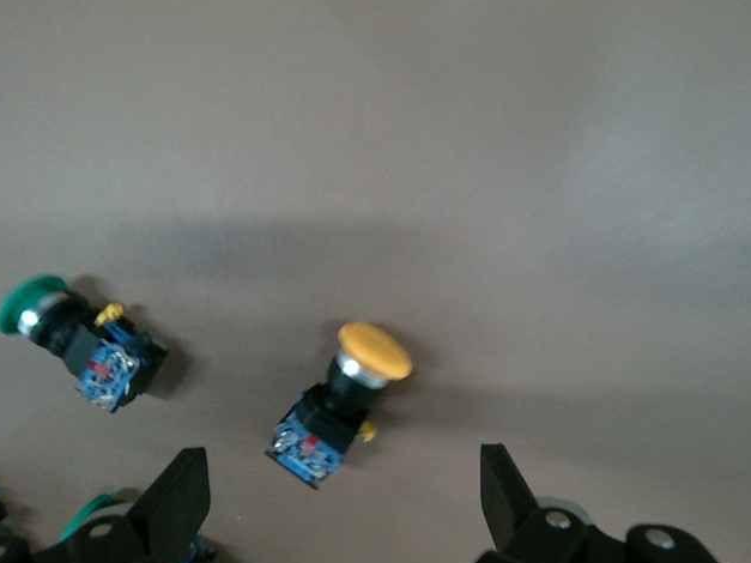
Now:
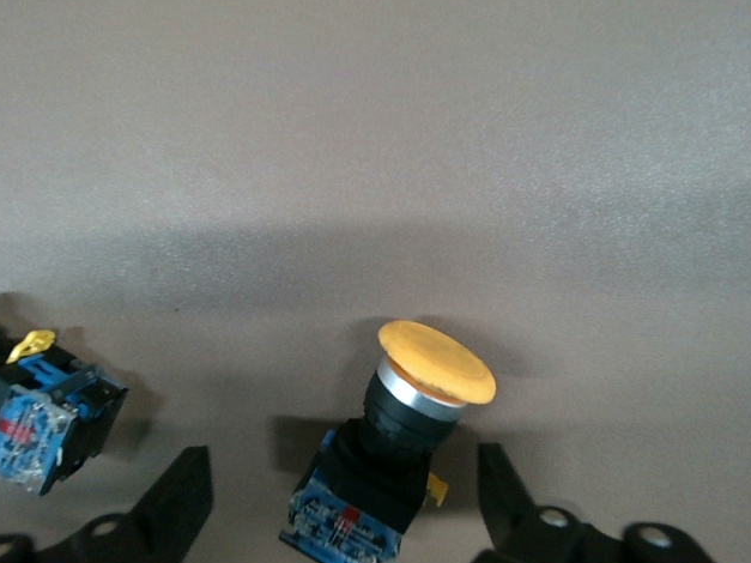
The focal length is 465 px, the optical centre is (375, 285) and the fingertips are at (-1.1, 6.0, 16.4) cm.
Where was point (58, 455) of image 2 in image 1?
[126, 388]
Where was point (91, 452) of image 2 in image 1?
[139, 390]
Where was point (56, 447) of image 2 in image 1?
[126, 382]
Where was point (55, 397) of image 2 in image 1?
[126, 349]
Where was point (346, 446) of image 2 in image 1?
[312, 399]
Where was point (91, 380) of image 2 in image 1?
[146, 341]
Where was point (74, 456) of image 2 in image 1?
[131, 391]
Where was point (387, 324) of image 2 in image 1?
[346, 324]
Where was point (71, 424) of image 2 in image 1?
[137, 368]
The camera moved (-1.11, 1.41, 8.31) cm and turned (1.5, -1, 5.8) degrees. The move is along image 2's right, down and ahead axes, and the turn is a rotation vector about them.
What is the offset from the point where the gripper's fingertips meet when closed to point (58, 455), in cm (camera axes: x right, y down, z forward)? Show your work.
Match in image 1: (126, 388)
Lens distortion: small
With the camera's turn undone = (126, 388) rotated by (-1.5, 1, -5.8) degrees = (147, 424)
Disparity in x = 147 - 58 = 89 px
Pixels from centre = 147 - 375 = -228 px
Depth = (focal length × move right - pixels from centre × move ahead) / disparity = (465 × (-1.11) - (-228) × 8.31) / 89 = (-516.15 - (-1894.68)) / 89 = 1378.53 / 89 = 15.5 cm
Right of the camera = (x - centre x) × depth / focal length = (58 - 375) × 15.5 / 465 = -10.6 cm
Down from the camera = (y - centre y) × depth / focal length = (455 - 285) × 15.5 / 465 = 5.7 cm
From the fingertips = (right, down, depth) - fingertips = (-10.6, 5.7, 15.5) - (-1.1, 6.0, 16.4) = (-9.5, -0.3, -0.9) cm
If I closed now, would that point be between the fingertips? no
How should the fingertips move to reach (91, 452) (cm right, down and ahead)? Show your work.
Match in image 1: (139, 390)
Lens distortion: small
With the camera's turn undone = (139, 390) rotated by (-1.5, 1, -5.8) degrees = (160, 425)
Disparity in x = 160 - 91 = 69 px
Pixels from centre = 160 - 375 = -215 px
Depth = (focal length × move right - pixels from centre × move ahead) / disparity = (465 × (-1.11) - (-215) × 8.31) / 69 = (-516.15 - (-1786.65)) / 69 = 1270.5 / 69 = 18.4 cm
Right of the camera ≈ -11.4 cm
Down from the camera ≈ 6.7 cm
From the fingertips = (right, down, depth) - fingertips = (-11.4, 6.7, 18.4) - (-1.1, 6.0, 16.4) = (-10.3, 0.7, 2.0) cm
If I closed now, would that point be between the fingertips? no
